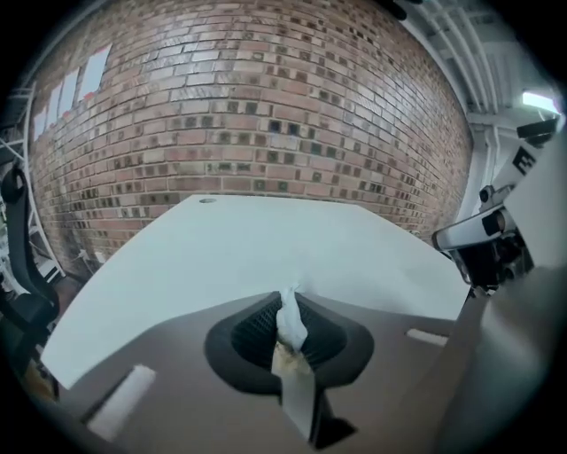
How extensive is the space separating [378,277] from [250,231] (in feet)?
0.851

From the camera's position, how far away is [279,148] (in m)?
0.485

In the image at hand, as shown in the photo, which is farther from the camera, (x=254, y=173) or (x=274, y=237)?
(x=254, y=173)

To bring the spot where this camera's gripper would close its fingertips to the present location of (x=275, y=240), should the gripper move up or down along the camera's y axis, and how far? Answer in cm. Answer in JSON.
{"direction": "up", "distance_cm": 2.6}

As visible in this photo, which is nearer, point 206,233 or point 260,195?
point 206,233

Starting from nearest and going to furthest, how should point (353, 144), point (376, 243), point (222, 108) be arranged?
point (376, 243), point (222, 108), point (353, 144)

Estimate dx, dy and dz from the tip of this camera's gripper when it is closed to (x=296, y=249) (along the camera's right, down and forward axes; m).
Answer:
(0.014, -0.011, 0.132)

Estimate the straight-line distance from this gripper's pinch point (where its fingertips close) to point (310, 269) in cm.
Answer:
9.7

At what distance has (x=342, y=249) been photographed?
261 millimetres

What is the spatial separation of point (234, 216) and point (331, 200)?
490 mm

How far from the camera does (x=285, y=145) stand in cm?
48.5

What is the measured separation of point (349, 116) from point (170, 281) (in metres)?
0.800

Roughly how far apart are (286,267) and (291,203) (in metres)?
0.342

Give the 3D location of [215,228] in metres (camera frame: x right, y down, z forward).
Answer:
(-0.148, 0.004, 0.268)

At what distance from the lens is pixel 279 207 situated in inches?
17.36

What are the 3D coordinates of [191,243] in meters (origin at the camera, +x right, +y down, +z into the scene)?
(-0.165, 0.030, 0.210)

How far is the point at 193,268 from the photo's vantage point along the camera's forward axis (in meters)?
0.163

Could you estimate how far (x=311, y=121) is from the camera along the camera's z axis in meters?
0.459

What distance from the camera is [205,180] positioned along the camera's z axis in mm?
471

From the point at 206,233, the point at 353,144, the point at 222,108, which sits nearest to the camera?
the point at 206,233

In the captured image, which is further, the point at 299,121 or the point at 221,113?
the point at 299,121

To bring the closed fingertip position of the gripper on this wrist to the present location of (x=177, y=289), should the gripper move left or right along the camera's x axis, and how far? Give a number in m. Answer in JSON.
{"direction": "left", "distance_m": 0.137}

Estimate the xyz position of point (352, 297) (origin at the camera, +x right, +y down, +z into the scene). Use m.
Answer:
(0.091, 0.095, 0.156)

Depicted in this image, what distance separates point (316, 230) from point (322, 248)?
79 mm

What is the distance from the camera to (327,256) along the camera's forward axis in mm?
233

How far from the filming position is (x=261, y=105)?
395 millimetres

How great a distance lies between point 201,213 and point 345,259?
0.365 meters
